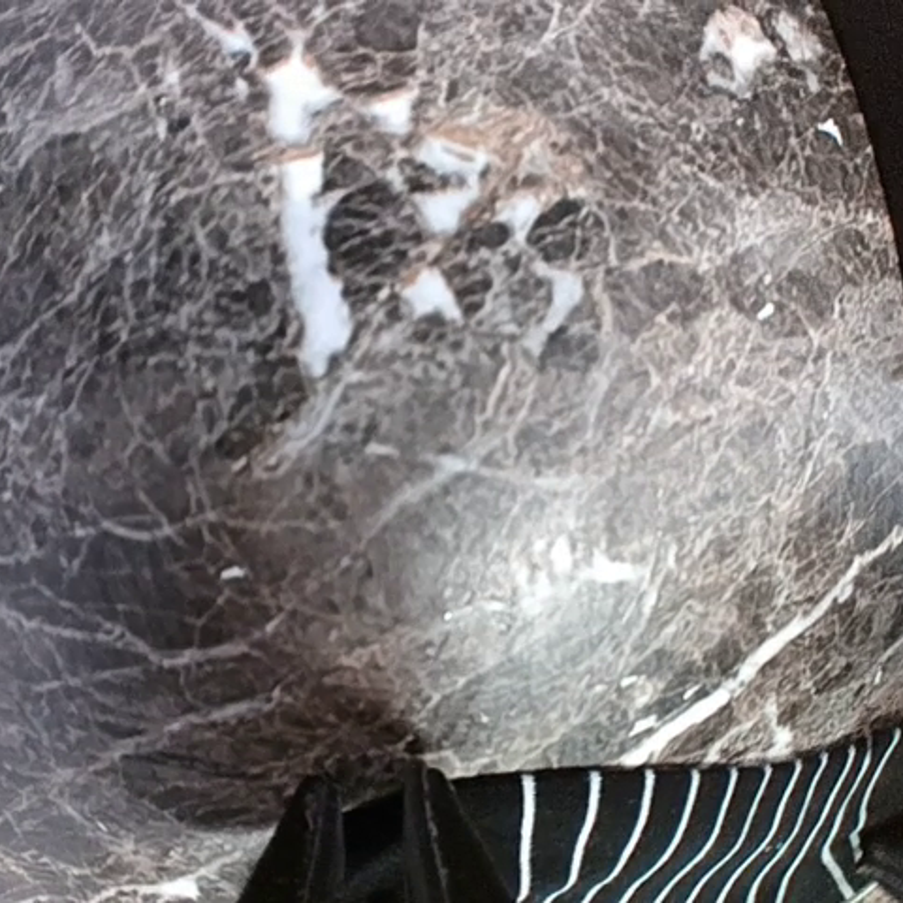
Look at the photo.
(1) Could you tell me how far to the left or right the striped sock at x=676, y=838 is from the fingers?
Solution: 6.4 centimeters to the right.
